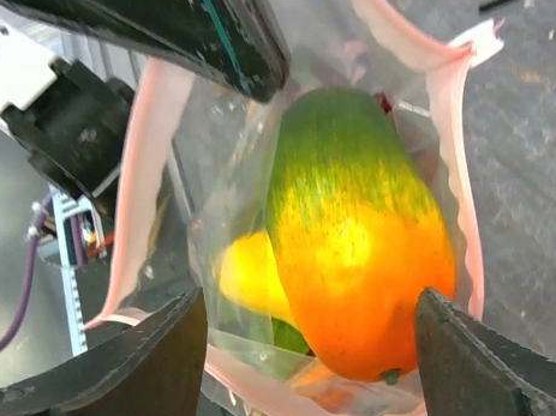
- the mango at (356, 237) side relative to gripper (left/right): right
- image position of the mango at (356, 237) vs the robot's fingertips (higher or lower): higher
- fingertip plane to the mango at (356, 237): 1.6 centimetres
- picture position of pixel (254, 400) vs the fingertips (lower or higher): lower
